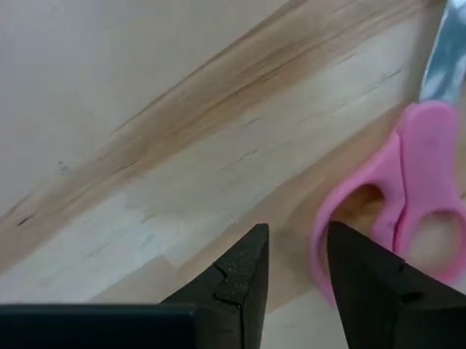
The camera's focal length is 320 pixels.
how much the gripper must go left-right, up-down and front-back for touching the pink scissors located at [408, 170]? Answer: Right: 3.4cm, up: 2.3cm and forward: 0.0cm
